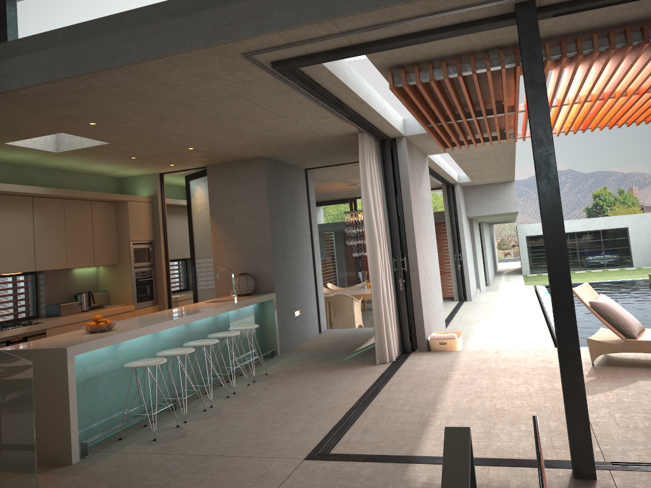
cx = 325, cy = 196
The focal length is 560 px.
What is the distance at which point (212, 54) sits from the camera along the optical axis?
13.3 feet

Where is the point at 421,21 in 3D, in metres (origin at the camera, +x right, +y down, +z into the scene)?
(0.65, -1.18, 3.78)

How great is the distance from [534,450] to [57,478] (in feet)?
11.3

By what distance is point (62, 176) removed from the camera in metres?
8.18

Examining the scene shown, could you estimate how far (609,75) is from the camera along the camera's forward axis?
4916 mm

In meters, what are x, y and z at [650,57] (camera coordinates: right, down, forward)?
(2.56, -1.10, 4.42)

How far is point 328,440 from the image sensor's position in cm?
441

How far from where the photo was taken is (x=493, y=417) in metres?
4.64

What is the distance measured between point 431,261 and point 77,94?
19.8 feet

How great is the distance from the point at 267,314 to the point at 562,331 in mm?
5452

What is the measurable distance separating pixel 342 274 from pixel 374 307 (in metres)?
10.4

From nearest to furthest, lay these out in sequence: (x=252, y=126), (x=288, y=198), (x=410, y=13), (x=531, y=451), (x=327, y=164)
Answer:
(x=410, y=13), (x=531, y=451), (x=252, y=126), (x=288, y=198), (x=327, y=164)

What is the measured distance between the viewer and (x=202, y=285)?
9270mm

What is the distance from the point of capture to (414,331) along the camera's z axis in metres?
7.68

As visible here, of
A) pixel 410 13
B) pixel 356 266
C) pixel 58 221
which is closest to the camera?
pixel 410 13

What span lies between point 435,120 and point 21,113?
419 cm

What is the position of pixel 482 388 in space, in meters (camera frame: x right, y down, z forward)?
(1.55, 1.89, 5.55)

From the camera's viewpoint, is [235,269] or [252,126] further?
[235,269]

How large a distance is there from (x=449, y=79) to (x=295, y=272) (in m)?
5.26

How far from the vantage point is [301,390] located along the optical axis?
6.04 meters

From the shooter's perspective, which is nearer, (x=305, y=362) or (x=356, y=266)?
(x=305, y=362)

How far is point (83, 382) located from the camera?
480 centimetres

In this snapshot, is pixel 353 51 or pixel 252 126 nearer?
pixel 353 51
